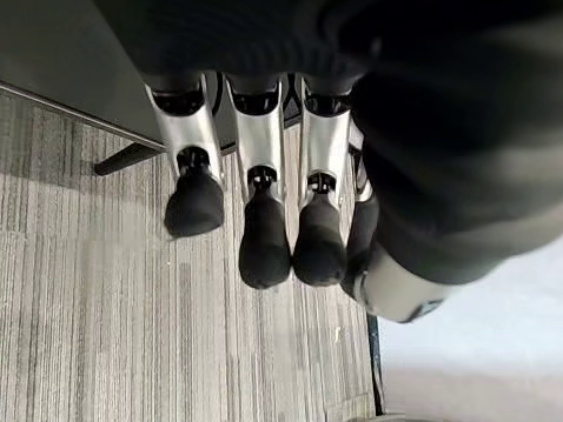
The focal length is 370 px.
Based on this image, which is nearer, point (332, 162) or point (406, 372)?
point (332, 162)

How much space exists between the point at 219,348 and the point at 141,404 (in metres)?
0.202

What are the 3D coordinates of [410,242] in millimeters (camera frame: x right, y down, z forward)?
(31, 8, 86)

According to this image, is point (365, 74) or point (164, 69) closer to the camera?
point (365, 74)

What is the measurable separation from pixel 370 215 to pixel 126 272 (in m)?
0.651

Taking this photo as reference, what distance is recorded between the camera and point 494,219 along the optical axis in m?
0.070

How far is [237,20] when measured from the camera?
76 mm

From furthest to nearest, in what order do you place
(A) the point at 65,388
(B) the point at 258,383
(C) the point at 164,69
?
(B) the point at 258,383
(A) the point at 65,388
(C) the point at 164,69

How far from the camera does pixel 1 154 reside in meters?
0.563

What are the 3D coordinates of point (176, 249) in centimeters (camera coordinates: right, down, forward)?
(-21.9, 8.2, 77.6)

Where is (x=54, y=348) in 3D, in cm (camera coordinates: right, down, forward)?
(-33.6, 20.6, 55.5)

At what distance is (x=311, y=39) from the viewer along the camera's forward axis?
0.075m

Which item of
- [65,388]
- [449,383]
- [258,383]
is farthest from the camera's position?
[449,383]

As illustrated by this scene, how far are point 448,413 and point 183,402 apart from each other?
0.930 metres

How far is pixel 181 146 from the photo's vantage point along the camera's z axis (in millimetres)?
130

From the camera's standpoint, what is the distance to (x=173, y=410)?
0.691 m

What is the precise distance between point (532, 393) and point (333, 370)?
599 mm

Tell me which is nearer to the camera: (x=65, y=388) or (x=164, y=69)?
(x=164, y=69)

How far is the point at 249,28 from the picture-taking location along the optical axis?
7.7cm

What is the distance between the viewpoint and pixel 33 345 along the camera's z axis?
536mm

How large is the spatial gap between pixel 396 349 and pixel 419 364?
0.318ft

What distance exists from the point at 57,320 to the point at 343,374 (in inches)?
35.04

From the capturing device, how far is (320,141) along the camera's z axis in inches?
5.09
